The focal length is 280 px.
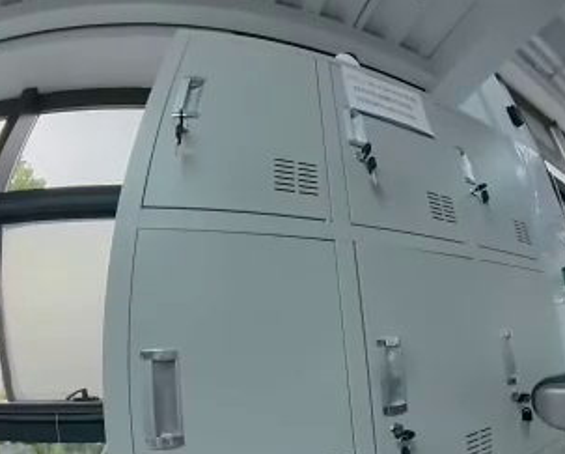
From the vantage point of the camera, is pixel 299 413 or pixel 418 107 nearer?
pixel 299 413

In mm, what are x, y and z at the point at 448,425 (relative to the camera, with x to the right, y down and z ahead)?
(242, 279, 294)

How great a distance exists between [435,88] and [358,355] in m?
1.801

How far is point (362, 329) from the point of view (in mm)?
343

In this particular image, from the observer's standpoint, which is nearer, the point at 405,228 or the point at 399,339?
the point at 399,339

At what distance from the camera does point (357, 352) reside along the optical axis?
12.81 inches

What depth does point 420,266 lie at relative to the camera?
0.418m

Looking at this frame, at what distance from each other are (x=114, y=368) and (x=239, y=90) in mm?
459

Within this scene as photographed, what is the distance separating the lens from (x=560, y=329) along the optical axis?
0.456 m

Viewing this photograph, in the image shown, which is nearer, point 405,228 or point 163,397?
point 163,397

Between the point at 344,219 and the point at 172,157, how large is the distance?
0.258 m

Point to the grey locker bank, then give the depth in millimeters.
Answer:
[245,297], 332 millimeters

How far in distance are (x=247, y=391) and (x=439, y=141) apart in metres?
0.642

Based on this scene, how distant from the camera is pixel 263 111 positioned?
49.3 centimetres

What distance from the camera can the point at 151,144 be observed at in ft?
1.356

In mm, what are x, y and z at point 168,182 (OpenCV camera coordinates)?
(-150, -64, 389)

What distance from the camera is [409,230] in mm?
448

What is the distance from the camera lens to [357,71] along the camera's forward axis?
63.5 centimetres
